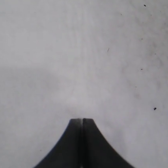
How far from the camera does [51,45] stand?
215 mm

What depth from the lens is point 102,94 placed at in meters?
0.217

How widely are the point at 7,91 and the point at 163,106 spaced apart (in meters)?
0.183

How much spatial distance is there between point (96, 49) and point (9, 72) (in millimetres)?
105

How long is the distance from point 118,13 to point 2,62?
6.96 inches

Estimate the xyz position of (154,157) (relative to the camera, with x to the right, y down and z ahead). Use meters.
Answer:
(0.075, 0.079, 0.215)

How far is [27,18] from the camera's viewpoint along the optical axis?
215 millimetres

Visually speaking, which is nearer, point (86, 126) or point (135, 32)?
point (86, 126)

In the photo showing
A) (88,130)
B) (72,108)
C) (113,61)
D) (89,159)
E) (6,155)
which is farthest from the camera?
(113,61)

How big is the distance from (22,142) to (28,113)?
25 mm

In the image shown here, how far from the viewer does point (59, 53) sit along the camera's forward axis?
215 millimetres

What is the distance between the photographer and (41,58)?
0.204 metres

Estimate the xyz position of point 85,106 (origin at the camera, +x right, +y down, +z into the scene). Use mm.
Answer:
(1, 24, 204)

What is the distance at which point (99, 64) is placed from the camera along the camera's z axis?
0.759ft

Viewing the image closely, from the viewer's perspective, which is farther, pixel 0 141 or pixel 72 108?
pixel 72 108

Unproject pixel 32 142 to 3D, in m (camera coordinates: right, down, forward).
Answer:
(-0.045, 0.051, 0.172)

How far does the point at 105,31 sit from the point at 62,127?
0.457 ft

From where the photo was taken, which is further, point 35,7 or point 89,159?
point 35,7

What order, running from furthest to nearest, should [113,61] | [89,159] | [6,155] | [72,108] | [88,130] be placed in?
[113,61]
[72,108]
[6,155]
[88,130]
[89,159]

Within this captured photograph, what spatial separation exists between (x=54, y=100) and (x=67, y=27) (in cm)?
9.5

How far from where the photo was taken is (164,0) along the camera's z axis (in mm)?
334

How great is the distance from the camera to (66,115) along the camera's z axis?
0.632ft

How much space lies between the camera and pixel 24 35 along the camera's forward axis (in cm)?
20.6
